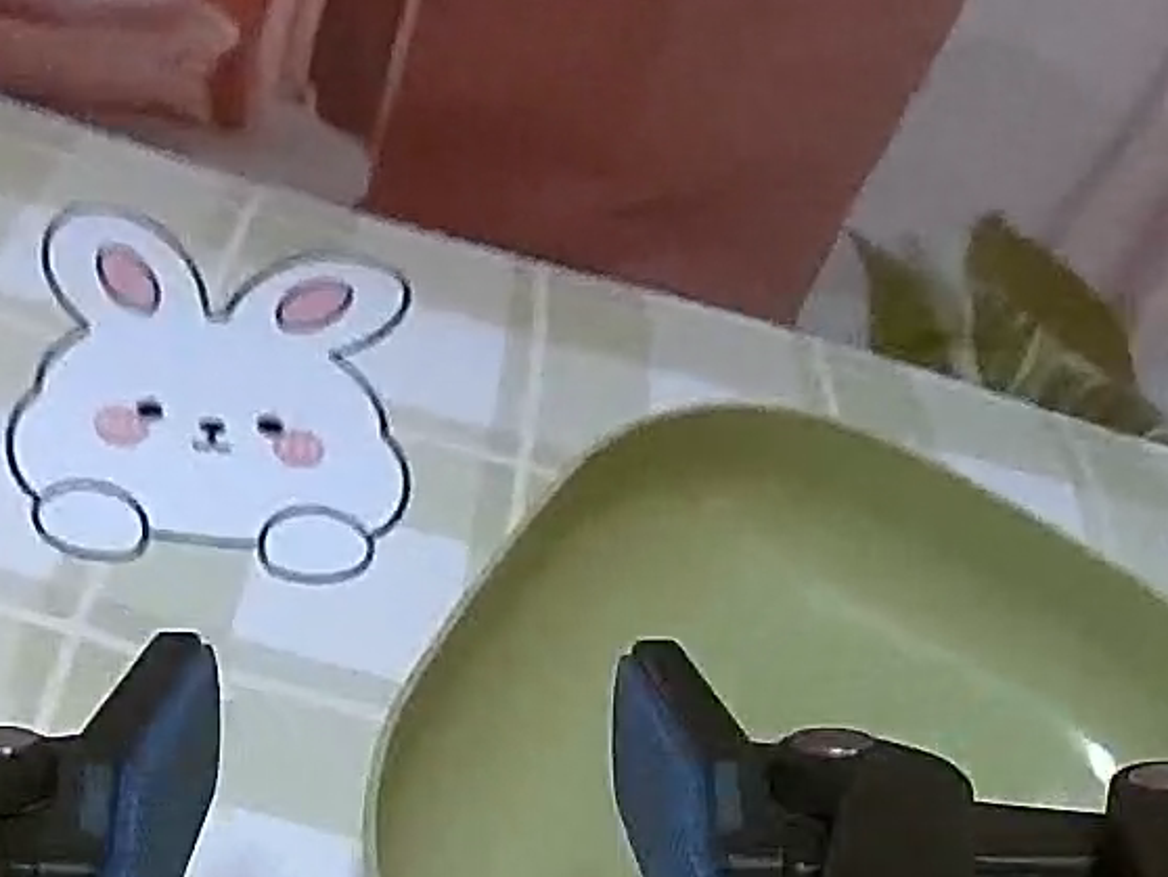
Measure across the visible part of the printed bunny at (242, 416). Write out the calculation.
Physical size ≈ 7.1 cm
Endpoints: (36, 374), (405, 449)
Apparent size = sqrt((405 - 36)^2 + (449 - 374)^2) = 377 px
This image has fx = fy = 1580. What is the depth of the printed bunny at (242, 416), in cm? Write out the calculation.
Depth = focal length * physical size / apparent size = 1580 * 7.1 / 377 = 29.8 cm
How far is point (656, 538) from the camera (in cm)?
26.3
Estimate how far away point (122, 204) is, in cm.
33.7
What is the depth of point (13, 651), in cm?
24.3
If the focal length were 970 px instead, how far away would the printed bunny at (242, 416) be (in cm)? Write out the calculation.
Depth = focal length * physical size / apparent size = 970 * 7.1 / 377 = 18.3 cm
